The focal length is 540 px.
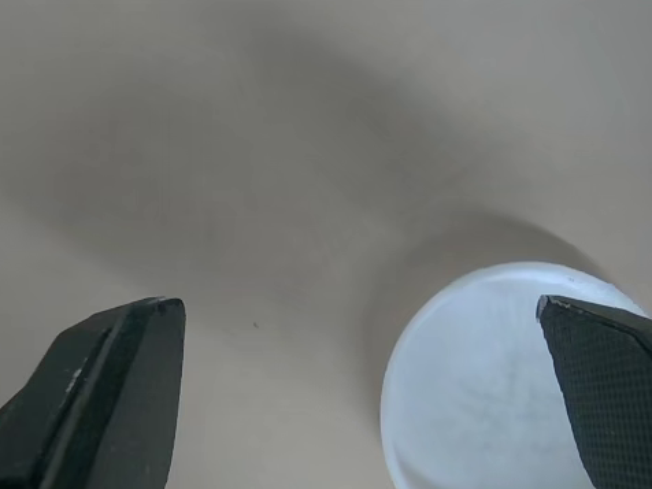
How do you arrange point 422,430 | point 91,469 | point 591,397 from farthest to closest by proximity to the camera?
point 422,430 > point 591,397 > point 91,469

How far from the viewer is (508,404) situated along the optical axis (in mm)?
140

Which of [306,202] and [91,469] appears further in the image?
[306,202]

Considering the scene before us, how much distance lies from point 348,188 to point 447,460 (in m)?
0.078

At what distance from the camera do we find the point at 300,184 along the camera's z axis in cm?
15.2

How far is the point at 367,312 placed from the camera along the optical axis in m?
0.145

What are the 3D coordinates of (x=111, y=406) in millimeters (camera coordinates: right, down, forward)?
(-25, 19, 62)

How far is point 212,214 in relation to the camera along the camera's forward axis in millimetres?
151

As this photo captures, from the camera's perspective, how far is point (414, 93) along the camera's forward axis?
15.7 cm

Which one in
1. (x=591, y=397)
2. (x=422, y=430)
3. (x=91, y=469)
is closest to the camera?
(x=91, y=469)

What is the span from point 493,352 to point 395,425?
0.033 meters

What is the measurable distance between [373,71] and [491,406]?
0.327ft

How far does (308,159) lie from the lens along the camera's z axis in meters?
0.154

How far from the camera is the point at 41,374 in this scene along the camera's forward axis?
0.064 meters

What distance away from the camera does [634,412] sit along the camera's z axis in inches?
2.88

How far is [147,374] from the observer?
0.074m

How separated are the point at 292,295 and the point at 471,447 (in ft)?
0.203

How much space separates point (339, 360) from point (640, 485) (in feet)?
0.266

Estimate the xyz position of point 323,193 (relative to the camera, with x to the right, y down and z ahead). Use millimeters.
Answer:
(-1, -14, 152)

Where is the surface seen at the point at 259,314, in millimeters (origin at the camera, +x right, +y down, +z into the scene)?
(-18, 19, 144)

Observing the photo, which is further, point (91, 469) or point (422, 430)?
point (422, 430)

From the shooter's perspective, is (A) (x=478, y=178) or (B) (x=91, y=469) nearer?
(B) (x=91, y=469)
